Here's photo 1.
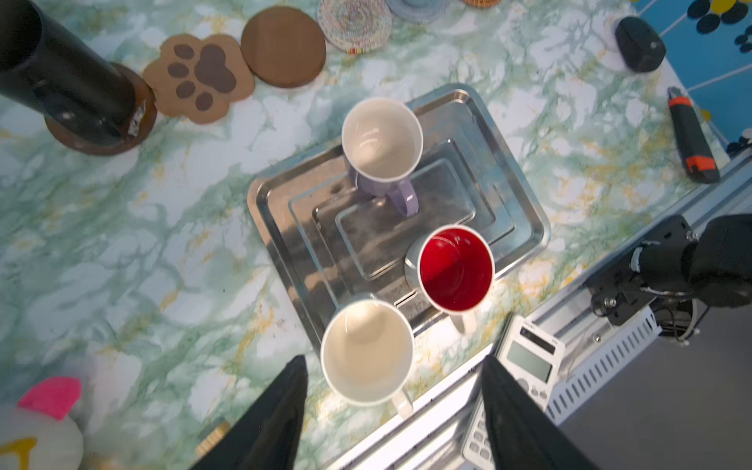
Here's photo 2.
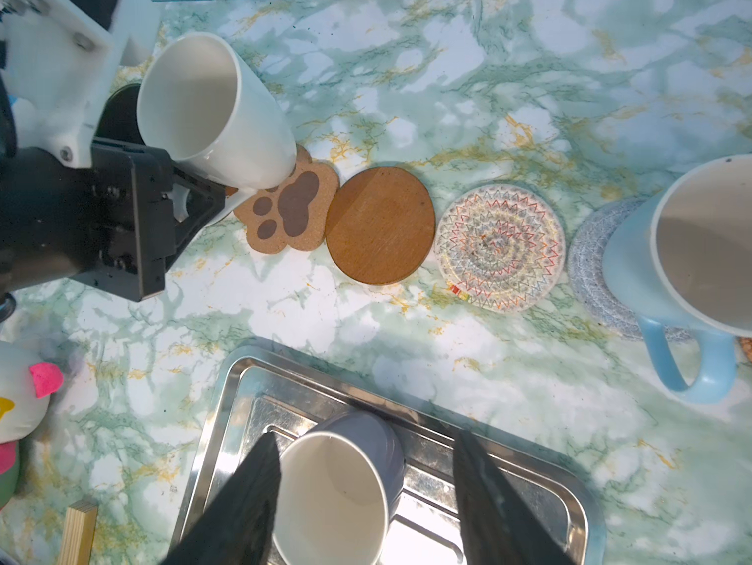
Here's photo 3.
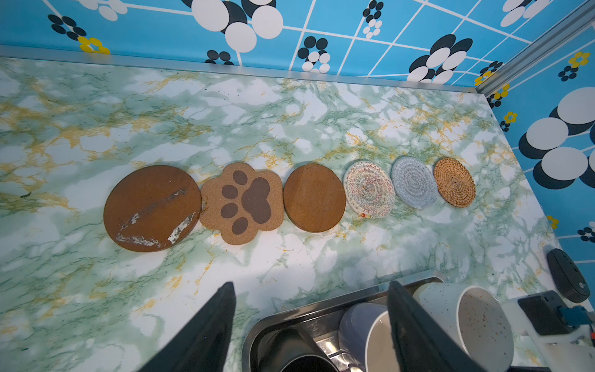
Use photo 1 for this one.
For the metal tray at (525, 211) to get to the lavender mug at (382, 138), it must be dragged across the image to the left.
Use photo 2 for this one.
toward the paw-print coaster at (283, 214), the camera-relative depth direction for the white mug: farther
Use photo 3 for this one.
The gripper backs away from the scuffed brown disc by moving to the right.
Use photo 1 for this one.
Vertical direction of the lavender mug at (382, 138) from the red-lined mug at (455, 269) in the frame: up
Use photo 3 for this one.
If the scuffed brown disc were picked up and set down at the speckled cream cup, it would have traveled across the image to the right.
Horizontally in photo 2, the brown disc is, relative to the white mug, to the right.
